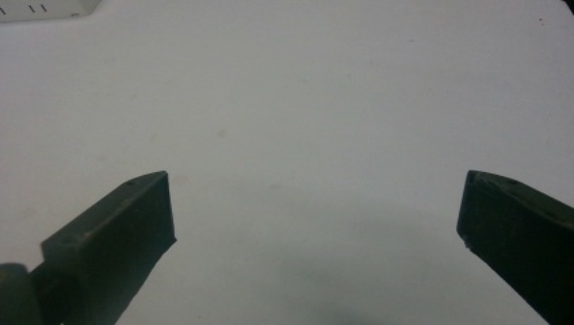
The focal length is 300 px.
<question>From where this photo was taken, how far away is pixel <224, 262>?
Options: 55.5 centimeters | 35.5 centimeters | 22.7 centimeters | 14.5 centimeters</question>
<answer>14.5 centimeters</answer>
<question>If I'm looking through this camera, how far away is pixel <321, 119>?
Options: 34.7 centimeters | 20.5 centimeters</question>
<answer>20.5 centimeters</answer>
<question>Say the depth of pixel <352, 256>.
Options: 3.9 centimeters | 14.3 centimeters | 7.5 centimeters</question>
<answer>14.3 centimeters</answer>
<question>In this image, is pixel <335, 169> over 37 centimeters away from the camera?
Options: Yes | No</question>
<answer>No</answer>
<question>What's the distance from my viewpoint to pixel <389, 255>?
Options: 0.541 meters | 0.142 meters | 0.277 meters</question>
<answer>0.142 meters</answer>
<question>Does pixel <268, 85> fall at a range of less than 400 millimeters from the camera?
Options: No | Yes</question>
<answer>Yes</answer>
